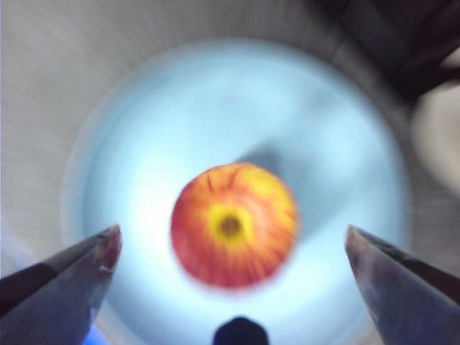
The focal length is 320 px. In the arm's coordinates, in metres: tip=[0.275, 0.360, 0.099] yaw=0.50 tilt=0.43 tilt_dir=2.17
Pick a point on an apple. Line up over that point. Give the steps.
Apple: pixel (234, 223)
Where the gripper would land: (236, 229)
Offset right in the image ≈ -0.001 m
Offset up in the image ≈ 0.002 m
Image right, in the arm's axes = (cos(yaw), sin(yaw)) = (cos(0.50), sin(0.50)) = (0.878, 0.479)
Image up, in the arm's axes = (-sin(yaw), cos(yaw)) = (-0.479, 0.878)
Move = offset right × image right + offset up × image up = -0.001 × (0.878, 0.479) + 0.002 × (-0.479, 0.878) = (-0.002, 0.001) m
New position = tip + move = (0.275, 0.360) + (-0.002, 0.001) = (0.273, 0.361) m
Distance to move = √((-0.002)² + 0.001²) = 0.002 m
Lined up before the move (within 0.02 m)? 0.002 < 0.02, so yes
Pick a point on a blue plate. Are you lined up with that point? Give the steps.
Blue plate: pixel (215, 108)
Where the gripper would land: (236, 229)
Offset right in the image ≈ -0.017 m
Offset up in the image ≈ 0.071 m
Image right, in the arm's axes = (cos(yaw), sin(yaw)) = (cos(0.50), sin(0.50)) = (0.878, 0.479)
Image up, in the arm's axes = (-sin(yaw), cos(yaw)) = (-0.479, 0.878)
Move = offset right × image right + offset up × image up = -0.017 × (0.878, 0.479) + 0.071 × (-0.479, 0.878) = (-0.049, 0.054) m
New position = tip + move = (0.275, 0.360) + (-0.049, 0.054) = (0.226, 0.414) m
Distance to move = √((-0.049)² + 0.054²) = 0.073 m
Lined up (within 0.02 m)? 0.073 ≥ 0.02, so no
